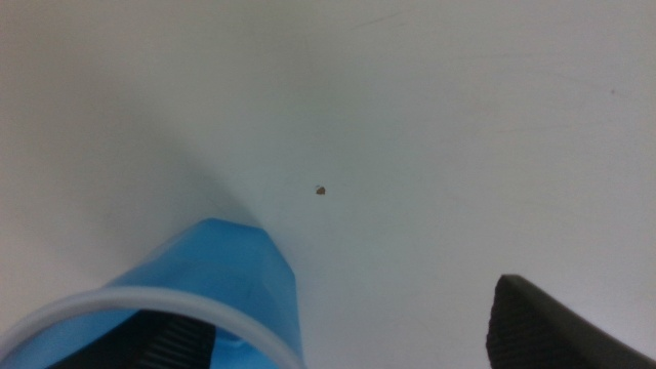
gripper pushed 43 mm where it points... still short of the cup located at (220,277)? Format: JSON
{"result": false}
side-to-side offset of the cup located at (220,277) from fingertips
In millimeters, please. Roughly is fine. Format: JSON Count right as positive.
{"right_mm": -40}
